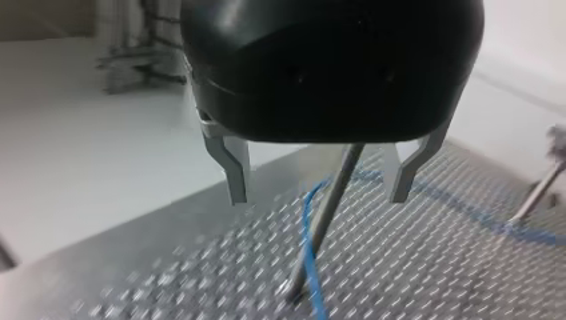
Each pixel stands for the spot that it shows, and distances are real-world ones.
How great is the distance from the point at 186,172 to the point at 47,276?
1.305 metres

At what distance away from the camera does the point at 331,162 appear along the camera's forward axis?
49.8 centimetres

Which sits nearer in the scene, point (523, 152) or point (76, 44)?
point (523, 152)

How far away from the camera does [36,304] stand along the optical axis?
0.245 m

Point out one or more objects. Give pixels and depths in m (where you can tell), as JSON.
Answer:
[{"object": "blue cable", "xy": [309, 246]}, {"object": "upright post", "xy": [330, 206], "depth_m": 0.262}]

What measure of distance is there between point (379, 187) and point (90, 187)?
3.793 ft

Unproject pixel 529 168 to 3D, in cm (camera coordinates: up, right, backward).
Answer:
(1.0, 62.0, -104.5)

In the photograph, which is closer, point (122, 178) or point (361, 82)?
point (361, 82)

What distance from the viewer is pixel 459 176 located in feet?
1.855

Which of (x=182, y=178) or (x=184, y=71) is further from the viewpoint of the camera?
(x=184, y=71)

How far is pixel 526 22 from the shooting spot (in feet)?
3.194

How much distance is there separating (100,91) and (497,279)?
6.236 ft

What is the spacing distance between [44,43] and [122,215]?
1.432 metres

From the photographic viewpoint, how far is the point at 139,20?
6.115 feet

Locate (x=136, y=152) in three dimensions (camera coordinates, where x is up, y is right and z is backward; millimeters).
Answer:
(77, -582, -1567)

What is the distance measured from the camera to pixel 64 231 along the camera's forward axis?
1.176 meters

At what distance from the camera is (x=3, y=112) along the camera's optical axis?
1.552 meters

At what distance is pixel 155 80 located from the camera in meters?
2.031
